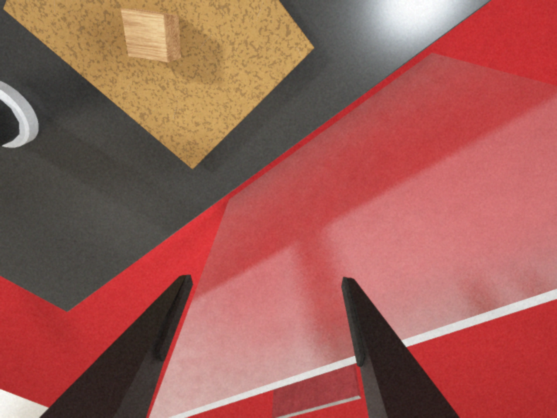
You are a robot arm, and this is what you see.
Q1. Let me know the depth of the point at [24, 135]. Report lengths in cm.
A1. ~39.0 centimetres

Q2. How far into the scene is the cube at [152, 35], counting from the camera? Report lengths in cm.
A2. ~27.6 centimetres

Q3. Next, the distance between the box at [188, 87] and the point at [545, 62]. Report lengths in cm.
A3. ~142.9 centimetres

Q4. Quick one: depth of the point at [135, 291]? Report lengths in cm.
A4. ~201.4 centimetres

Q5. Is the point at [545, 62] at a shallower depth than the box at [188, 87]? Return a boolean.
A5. False

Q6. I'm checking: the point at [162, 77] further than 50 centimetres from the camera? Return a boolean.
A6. False

